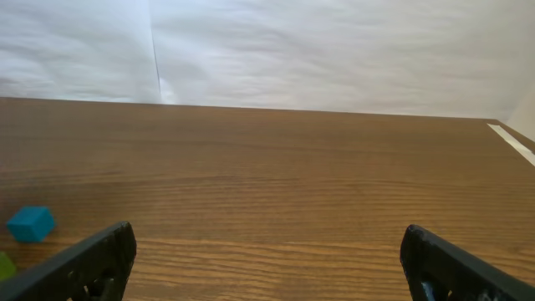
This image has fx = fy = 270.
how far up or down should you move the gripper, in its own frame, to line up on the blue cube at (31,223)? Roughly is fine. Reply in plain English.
The gripper's vertical error to the blue cube at (31,223), expressed in its own frame, is 0.13 metres down.

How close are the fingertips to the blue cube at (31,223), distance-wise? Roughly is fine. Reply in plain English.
The gap from the gripper tips to the blue cube at (31,223) is around 0.32 metres.

